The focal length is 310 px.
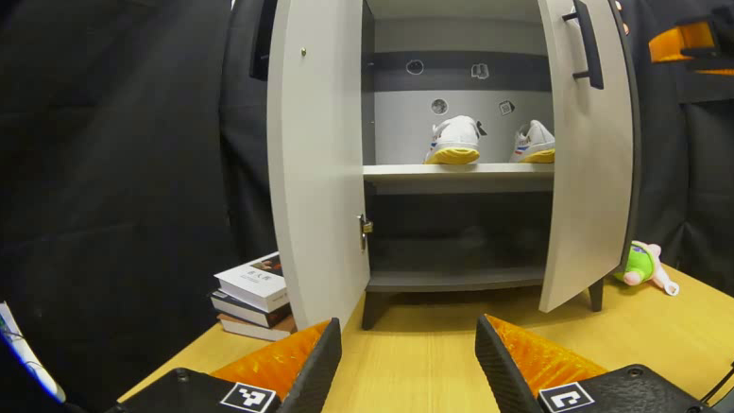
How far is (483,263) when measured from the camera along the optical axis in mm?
523

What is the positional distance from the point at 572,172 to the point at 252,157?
93.2cm

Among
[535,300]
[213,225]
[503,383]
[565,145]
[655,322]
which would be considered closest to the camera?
[503,383]

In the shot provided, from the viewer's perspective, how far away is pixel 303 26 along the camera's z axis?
9.52 inches

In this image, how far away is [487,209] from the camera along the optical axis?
71.1cm

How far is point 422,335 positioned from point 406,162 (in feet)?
1.47

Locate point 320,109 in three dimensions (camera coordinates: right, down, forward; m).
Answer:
(-0.053, -0.118, 0.311)

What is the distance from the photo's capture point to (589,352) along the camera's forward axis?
0.34m

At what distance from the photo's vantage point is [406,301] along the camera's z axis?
62.5cm

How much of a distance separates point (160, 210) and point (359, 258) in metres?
0.66

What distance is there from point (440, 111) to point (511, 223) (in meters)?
0.37

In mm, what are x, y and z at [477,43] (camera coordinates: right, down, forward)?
(257, -456, 607)

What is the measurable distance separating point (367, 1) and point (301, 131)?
20.43 inches

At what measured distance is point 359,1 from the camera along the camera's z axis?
0.42m

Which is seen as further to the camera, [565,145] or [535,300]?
[535,300]

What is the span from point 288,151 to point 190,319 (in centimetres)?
88.7

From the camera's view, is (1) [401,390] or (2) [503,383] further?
(1) [401,390]

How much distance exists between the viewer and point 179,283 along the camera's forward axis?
77.5 centimetres

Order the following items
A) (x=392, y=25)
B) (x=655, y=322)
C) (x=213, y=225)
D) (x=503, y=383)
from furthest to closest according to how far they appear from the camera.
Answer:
(x=213, y=225), (x=392, y=25), (x=655, y=322), (x=503, y=383)

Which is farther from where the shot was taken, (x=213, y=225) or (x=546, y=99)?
(x=213, y=225)

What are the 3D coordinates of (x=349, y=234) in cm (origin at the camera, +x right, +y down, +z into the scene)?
(-2.4, 4.5, 41.7)

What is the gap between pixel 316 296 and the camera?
0.29 m

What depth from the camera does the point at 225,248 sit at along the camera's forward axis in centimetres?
94.6
